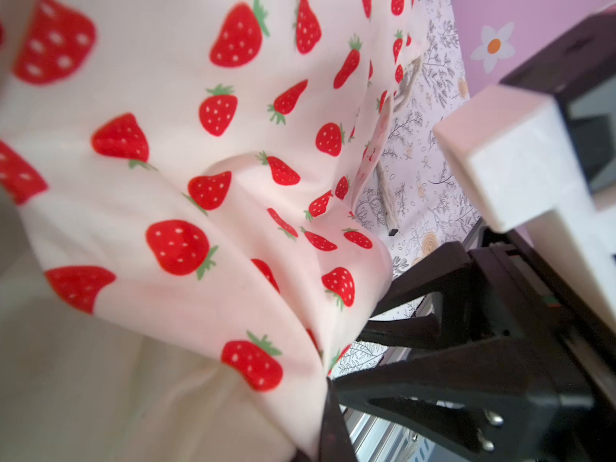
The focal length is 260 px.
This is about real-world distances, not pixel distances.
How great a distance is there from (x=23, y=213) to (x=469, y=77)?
560 mm

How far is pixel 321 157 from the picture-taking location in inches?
5.55

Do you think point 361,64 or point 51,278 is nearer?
point 51,278

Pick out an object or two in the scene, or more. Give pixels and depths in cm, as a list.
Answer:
- strawberry pillowcase (196, 224): 8.3 cm

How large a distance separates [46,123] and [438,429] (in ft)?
0.538

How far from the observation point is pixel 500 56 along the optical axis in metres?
0.397

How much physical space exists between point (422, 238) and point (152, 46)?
0.286 metres

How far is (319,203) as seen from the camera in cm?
14.4

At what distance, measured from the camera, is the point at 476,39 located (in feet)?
1.338

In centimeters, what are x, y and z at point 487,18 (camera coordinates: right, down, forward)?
(27.5, -30.3, 38.8)

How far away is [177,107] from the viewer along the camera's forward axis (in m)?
0.090

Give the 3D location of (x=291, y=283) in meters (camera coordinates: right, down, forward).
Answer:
(-0.006, 0.017, 0.089)

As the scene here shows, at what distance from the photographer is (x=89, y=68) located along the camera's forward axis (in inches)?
2.74

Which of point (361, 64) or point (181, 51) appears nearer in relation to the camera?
point (181, 51)

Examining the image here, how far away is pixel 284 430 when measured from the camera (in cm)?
6.9

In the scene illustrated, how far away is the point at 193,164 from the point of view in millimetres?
101

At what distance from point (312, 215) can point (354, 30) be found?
8.3 centimetres

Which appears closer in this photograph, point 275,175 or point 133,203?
point 133,203
